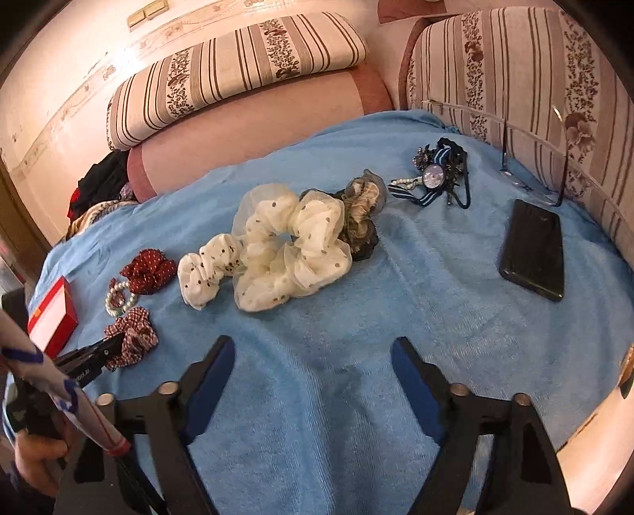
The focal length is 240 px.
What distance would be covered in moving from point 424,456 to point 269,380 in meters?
0.12

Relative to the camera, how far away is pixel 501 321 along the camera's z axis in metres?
0.15

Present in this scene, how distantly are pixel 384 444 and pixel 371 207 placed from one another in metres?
0.19

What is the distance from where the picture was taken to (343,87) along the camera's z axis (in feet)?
1.63

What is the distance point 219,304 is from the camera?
0.774ft

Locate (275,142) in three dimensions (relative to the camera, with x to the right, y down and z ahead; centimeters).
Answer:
(-9.5, -33.8, 55.7)

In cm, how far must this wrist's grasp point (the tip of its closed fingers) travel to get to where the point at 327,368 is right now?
4.6

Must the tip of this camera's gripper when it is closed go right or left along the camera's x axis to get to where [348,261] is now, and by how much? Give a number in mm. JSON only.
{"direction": "right", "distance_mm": 27}

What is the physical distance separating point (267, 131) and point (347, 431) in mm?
633

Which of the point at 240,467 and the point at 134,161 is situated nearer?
the point at 240,467

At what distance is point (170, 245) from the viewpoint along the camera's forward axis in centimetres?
33.0

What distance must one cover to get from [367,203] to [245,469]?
23.8cm

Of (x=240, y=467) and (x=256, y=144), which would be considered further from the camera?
(x=256, y=144)

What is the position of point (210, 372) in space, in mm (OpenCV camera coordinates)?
(-39, 38, 81)

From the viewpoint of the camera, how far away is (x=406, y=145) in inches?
15.13

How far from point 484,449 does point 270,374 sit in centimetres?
16.5

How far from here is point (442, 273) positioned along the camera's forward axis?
186 millimetres

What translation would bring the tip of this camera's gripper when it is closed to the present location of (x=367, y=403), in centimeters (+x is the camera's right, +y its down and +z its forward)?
(3.5, 4.8, 1.0)

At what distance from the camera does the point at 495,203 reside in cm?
23.9

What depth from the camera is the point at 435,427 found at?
61mm

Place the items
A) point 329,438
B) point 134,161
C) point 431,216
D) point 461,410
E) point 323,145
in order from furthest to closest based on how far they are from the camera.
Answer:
point 134,161 → point 323,145 → point 431,216 → point 329,438 → point 461,410

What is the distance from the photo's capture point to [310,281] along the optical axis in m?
0.20

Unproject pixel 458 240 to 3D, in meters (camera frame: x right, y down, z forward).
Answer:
(0.150, -0.034, 0.217)

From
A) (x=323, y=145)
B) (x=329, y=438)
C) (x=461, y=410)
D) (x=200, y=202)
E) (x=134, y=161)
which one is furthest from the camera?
(x=134, y=161)

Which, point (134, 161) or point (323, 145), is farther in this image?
point (134, 161)

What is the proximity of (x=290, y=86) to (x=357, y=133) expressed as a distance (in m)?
0.23

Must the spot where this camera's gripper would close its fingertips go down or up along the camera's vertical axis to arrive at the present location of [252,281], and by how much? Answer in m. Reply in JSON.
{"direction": "up", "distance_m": 0.030}
